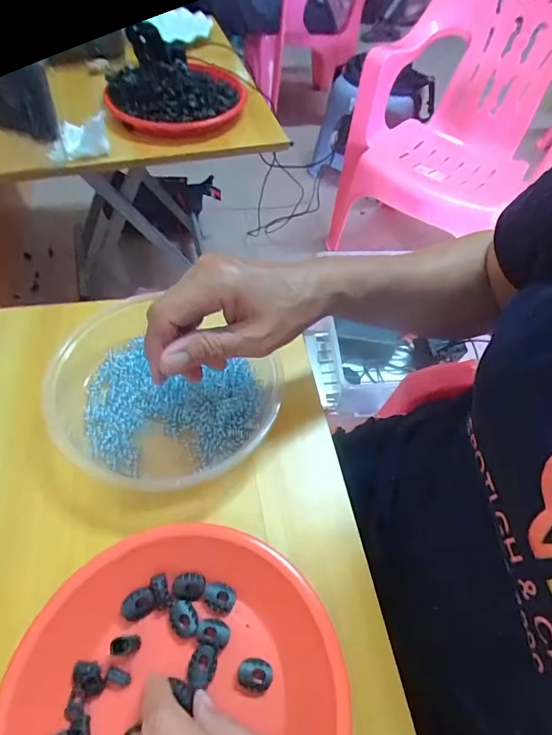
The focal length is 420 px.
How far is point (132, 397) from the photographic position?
14.43 inches

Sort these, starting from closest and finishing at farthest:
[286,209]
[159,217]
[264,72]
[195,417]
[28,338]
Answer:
[195,417]
[28,338]
[159,217]
[286,209]
[264,72]

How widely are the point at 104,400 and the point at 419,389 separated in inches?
13.18

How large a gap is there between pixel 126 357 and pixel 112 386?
3.1 centimetres

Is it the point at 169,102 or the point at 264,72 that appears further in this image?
the point at 264,72

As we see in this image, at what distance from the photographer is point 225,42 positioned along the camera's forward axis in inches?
35.19

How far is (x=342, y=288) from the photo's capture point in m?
0.29

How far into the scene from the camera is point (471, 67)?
103.2cm

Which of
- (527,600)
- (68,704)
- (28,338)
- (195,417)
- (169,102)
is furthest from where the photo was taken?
(169,102)

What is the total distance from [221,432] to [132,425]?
75 millimetres

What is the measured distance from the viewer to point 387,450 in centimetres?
41.5

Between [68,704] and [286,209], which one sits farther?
[286,209]

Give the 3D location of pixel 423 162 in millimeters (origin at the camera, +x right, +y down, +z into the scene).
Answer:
(376, -522, 1064)

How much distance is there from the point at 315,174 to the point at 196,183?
17.45 inches

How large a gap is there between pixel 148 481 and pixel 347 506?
164mm

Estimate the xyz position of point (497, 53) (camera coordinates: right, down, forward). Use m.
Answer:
(0.520, -0.739, 0.984)

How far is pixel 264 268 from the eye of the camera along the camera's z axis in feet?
0.87

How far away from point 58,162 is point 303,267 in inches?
21.67

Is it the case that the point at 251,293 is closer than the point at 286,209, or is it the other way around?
the point at 251,293

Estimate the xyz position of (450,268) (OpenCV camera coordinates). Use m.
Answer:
(0.145, -0.083, 0.348)

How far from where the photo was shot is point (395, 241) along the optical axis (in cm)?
161.8

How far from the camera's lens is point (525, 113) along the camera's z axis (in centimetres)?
103.0

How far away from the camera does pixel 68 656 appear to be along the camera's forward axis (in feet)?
0.86
